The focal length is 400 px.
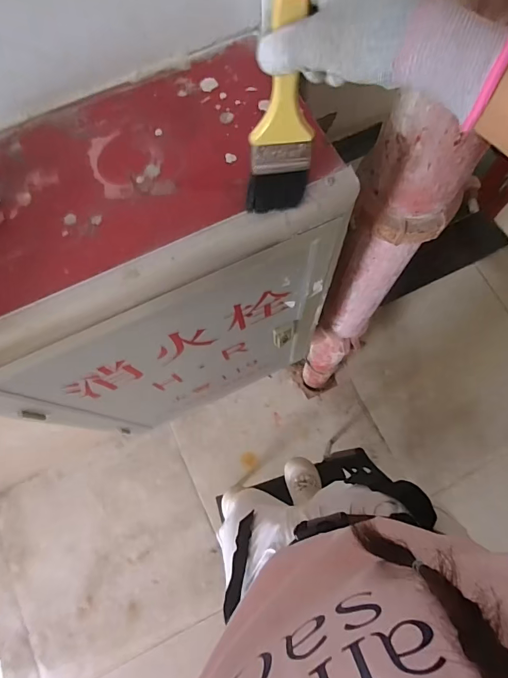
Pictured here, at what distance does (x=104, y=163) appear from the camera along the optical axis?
0.37 m

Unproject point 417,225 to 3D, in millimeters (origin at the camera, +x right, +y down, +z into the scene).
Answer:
(204, -141, 494)

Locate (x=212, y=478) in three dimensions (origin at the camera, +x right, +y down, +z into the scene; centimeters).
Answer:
(-16.3, 55.9, 161.9)

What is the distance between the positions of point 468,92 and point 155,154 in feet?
0.87

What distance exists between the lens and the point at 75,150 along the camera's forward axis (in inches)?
14.66

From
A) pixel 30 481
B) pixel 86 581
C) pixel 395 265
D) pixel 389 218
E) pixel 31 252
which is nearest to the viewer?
pixel 31 252

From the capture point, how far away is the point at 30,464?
5.181ft

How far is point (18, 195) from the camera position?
364 millimetres

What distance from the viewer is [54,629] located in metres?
1.46

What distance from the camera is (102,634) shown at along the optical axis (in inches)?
56.36

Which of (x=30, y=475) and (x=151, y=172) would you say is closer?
(x=151, y=172)

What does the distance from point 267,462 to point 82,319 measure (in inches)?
55.43

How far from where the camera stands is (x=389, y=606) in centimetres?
19.9

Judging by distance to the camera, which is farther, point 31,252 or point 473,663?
point 31,252

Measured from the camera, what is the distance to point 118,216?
1.174ft

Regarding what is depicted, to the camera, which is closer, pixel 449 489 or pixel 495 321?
pixel 449 489

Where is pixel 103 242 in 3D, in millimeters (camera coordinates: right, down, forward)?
(-131, -85, 354)

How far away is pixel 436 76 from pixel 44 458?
1755mm

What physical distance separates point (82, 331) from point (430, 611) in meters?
0.32

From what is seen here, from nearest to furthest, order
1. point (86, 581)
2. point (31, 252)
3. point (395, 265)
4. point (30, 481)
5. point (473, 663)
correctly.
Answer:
1. point (473, 663)
2. point (31, 252)
3. point (395, 265)
4. point (86, 581)
5. point (30, 481)

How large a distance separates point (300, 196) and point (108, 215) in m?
0.17

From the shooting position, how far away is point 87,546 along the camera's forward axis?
5.051 ft

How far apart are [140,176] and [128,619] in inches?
63.49
